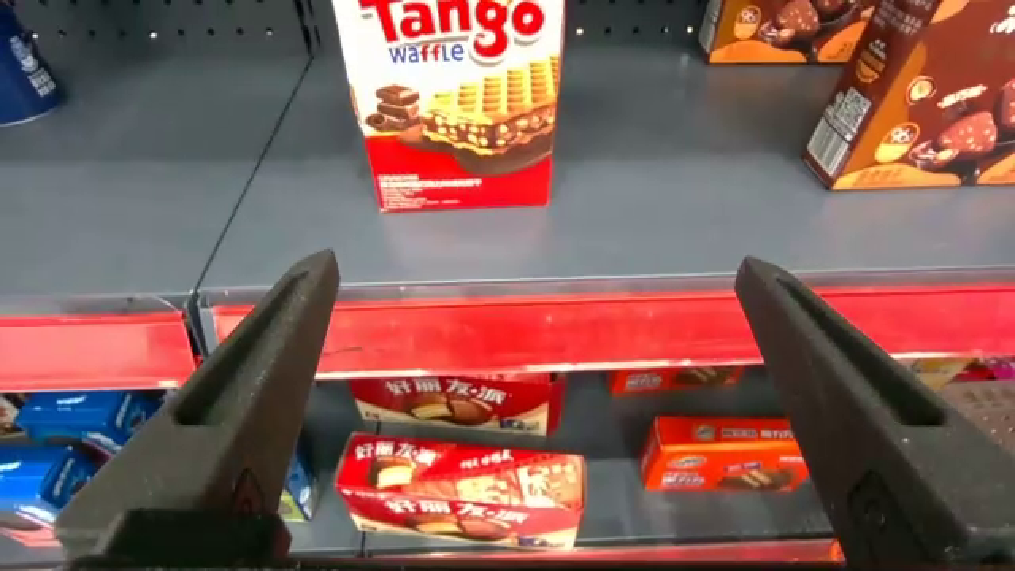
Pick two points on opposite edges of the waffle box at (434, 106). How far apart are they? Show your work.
Physical size ≈ 9.2 cm
Endpoints: (354, 106), (557, 106)
Size in the image = 557 − 354 = 203 px
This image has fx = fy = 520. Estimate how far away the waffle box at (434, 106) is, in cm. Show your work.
Depth = focal length × physical size / size in the image = 520 × 9.2 / 203 = 23.6 cm
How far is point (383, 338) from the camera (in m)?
0.241
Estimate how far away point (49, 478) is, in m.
0.449
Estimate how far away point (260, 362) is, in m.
0.085
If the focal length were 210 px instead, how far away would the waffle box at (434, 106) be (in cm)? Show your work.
Depth = focal length × physical size / size in the image = 210 × 9.2 / 203 = 9.5 cm
